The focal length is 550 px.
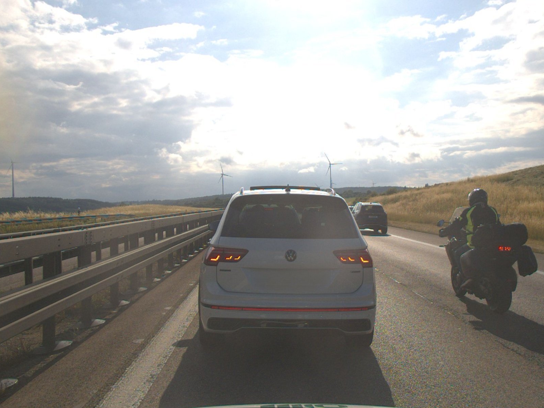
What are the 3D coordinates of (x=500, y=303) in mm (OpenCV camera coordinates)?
(3122, 1296, 7501)

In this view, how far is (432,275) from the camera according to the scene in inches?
468

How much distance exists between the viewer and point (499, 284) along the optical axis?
760cm

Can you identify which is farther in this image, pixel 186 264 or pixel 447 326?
pixel 186 264

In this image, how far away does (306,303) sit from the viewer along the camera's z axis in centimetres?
524

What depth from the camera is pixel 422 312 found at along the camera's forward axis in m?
7.72

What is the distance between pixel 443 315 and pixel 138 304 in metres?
4.54

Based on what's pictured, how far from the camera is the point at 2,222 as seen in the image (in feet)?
109

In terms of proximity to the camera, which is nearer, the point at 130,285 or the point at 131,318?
the point at 131,318

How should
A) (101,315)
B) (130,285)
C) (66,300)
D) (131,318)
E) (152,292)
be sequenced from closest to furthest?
(66,300), (131,318), (101,315), (152,292), (130,285)

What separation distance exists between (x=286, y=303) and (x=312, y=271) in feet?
1.33

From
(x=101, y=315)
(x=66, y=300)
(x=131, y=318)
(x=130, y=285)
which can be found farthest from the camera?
(x=130, y=285)

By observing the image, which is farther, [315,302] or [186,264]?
[186,264]

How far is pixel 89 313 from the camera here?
7448 millimetres

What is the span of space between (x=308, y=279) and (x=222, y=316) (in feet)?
3.10

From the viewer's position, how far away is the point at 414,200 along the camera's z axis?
239 feet

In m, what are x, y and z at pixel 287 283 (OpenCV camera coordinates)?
(0.15, 0.72, 5.23)

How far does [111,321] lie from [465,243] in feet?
17.4

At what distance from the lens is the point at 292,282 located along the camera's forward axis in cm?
506

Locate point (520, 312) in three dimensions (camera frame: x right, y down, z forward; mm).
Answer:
(3246, 1351, 7173)

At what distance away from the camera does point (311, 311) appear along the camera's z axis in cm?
499

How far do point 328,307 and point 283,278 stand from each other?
49cm

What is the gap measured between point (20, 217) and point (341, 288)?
3718cm
